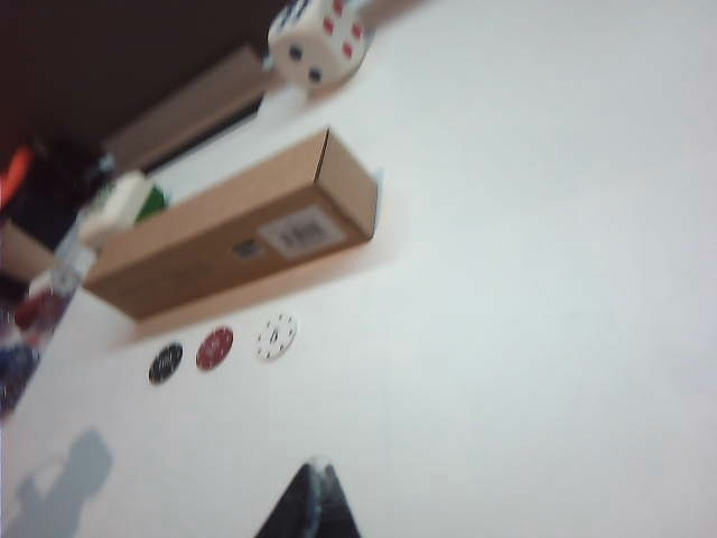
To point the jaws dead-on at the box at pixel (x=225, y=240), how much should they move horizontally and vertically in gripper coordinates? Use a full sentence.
In the end effector's frame, pointing the fingers straight at the box at pixel (x=225, y=240) calls for a shift of 10.7 centimetres left and 11.0 centimetres down.
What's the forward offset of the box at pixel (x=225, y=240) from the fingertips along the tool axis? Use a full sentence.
The forward distance from the fingertips along the approach axis to the box is 28.9 centimetres.
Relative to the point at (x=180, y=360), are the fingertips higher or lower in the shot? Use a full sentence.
The fingertips are lower in the shot.
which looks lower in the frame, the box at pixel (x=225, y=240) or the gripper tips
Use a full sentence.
The gripper tips are lower in the frame.
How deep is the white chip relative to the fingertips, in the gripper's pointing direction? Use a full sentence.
Measured along the approach axis, the fingertips are short of the white chip by 22.7 centimetres.
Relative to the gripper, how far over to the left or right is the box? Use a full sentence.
With respect to the gripper tips, the lateral displacement of the box is 10.7 centimetres left.
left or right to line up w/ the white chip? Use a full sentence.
To line up with the white chip, the gripper must shift left.
